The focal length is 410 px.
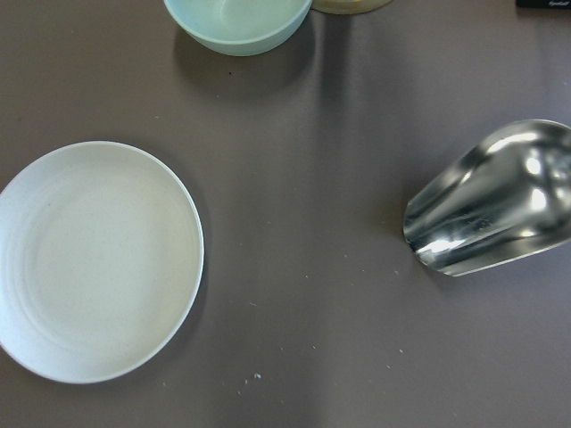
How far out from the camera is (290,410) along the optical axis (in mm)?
334

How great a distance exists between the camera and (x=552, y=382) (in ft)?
1.053

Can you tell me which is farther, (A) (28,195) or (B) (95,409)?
(A) (28,195)

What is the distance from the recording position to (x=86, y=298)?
36.2cm

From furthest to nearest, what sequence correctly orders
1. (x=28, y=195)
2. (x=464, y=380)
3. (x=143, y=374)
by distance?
(x=28, y=195)
(x=143, y=374)
(x=464, y=380)

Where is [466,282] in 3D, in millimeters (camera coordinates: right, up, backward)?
(148, -57, -340)

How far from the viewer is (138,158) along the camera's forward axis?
14.40 inches

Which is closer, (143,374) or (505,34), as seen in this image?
(143,374)

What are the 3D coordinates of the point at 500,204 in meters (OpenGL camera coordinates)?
(0.168, 0.006, -0.323)

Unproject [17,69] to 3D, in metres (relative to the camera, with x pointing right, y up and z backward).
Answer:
(-0.268, 0.142, -0.409)

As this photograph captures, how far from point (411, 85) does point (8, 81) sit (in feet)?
1.282

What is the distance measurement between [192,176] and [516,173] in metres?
0.271

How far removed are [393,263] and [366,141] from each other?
11.0cm

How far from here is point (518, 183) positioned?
32.3 cm

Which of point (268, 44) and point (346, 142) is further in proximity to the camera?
point (346, 142)

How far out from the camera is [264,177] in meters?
0.369

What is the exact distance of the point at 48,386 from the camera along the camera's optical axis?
0.353m

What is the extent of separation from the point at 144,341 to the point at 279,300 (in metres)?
0.118

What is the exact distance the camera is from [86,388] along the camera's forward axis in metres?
0.351

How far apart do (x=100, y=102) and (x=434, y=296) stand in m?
0.352

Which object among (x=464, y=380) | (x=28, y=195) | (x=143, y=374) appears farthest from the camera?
(x=28, y=195)

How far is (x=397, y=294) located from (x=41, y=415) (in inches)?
12.54

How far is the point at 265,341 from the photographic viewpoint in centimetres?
34.5
